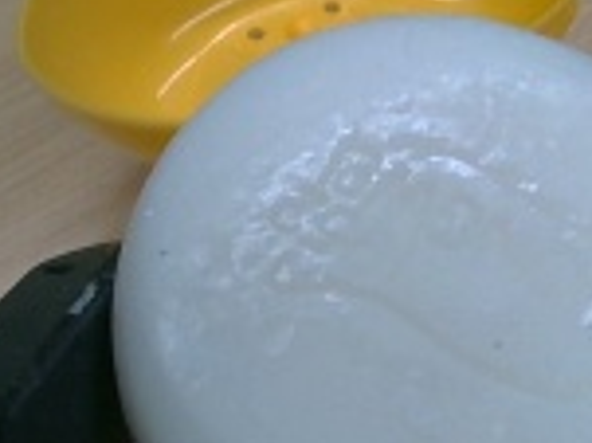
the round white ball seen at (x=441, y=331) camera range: 73 mm
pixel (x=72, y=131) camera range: 217 mm
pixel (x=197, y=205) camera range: 79 mm
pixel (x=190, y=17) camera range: 193 mm
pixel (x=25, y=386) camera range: 69 mm
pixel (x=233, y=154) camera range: 80 mm
